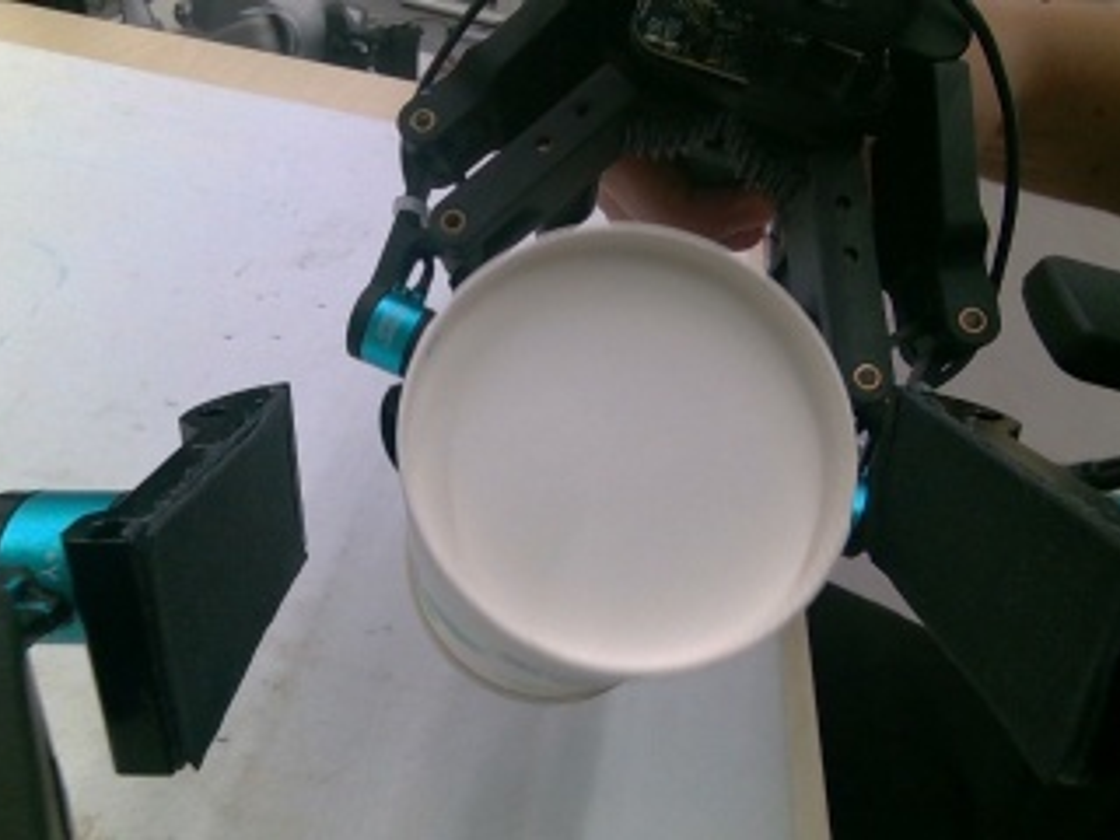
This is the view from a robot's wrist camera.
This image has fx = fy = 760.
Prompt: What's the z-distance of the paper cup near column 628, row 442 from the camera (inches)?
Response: 3.6 inches

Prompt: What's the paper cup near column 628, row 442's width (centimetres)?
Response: 5.3 centimetres

